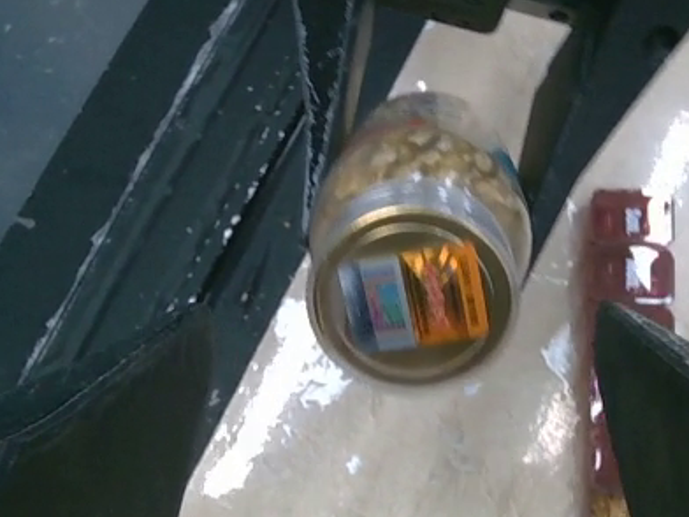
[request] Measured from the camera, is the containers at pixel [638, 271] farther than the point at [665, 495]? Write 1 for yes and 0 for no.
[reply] 1
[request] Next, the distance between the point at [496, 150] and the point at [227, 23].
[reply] 276 mm.
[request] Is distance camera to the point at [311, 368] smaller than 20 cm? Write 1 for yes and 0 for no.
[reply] 0
